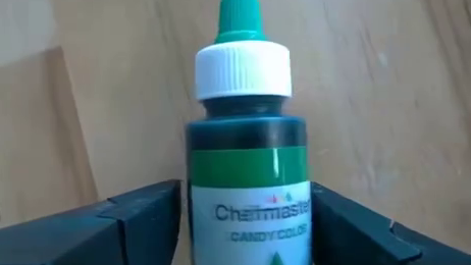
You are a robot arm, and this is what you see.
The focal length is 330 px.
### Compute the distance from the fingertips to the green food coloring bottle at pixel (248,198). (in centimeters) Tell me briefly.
3.1 centimeters from the fingertips.

